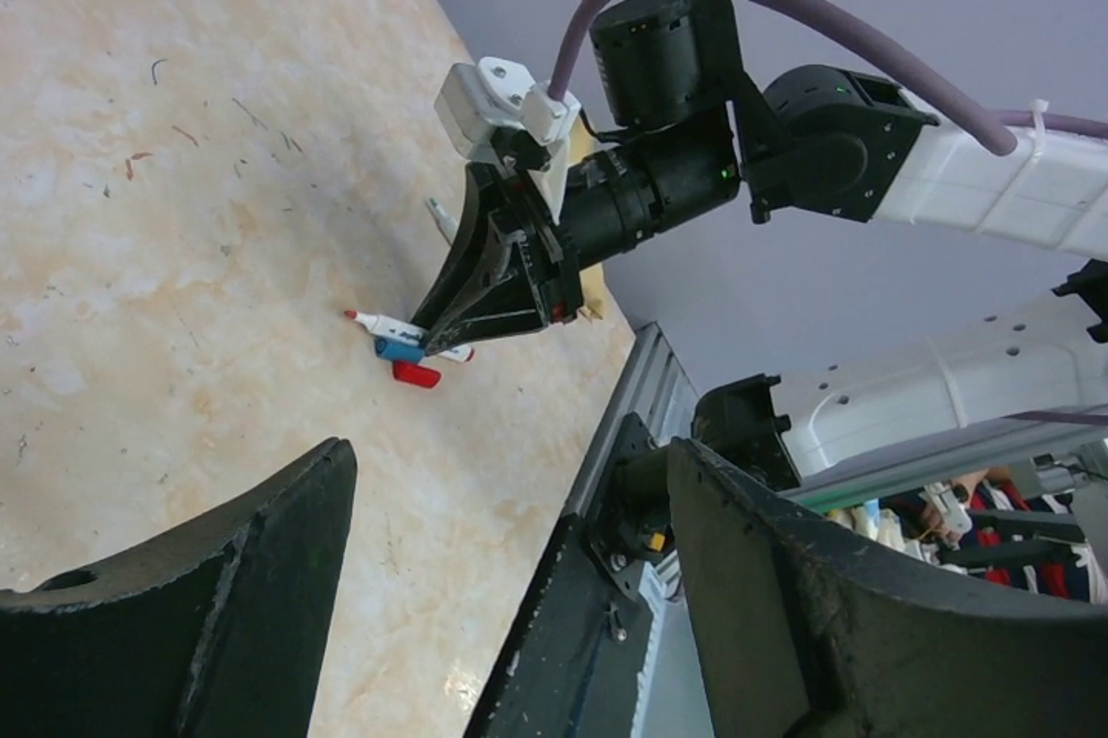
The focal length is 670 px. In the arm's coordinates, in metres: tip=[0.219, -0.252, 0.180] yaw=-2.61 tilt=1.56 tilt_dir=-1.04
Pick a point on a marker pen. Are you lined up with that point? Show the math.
Marker pen: pixel (382, 326)
Where the gripper would land, going straight down: (150, 624)
Offset right in the picture ~ 0.070 m
Offset up in the picture ~ 0.191 m
Picture right, in the arm's axes = (cos(yaw), sin(yaw)) = (cos(-2.61), sin(-2.61)) = (-0.862, -0.507)
Picture up, in the arm's axes = (-sin(yaw), cos(yaw)) = (0.507, -0.862)
Move = offset right * picture right + offset up * picture up = 0.070 * (-0.862, -0.507) + 0.191 * (0.507, -0.862) = (0.036, -0.200) m
Goal = tip + move = (0.219, -0.252) + (0.036, -0.200) = (0.255, -0.452) m
Length of the move = sqrt(0.036**2 + (-0.200)**2) = 0.203 m
Lined up (within 0.02 m)? 0.203 >= 0.02, so no
